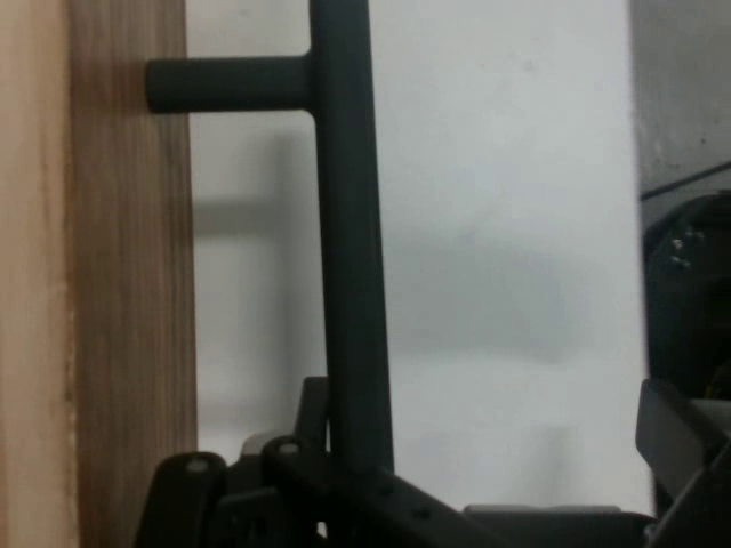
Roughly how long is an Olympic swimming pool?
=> An Olympic swimming pool is 50 metres long.
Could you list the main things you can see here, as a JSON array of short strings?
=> ["black bar handle", "wooden panel", "white surface", "black gripper parts", "dark object at the right edge", "thin black cable"]
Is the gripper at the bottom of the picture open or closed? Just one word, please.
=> Open
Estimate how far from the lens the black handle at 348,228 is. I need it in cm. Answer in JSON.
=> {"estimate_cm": 13.0}
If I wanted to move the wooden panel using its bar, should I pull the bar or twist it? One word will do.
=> Pull
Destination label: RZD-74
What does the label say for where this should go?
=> The destination label says RZD-74.
